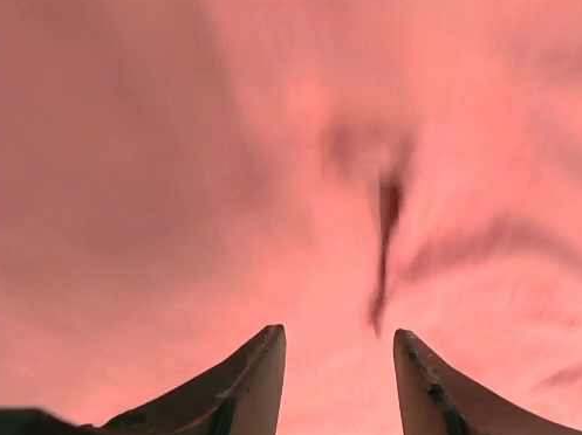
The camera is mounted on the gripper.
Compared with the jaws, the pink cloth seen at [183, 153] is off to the left.
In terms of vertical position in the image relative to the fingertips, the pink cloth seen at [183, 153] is further up.
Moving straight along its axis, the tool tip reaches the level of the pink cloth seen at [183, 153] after 44 mm.
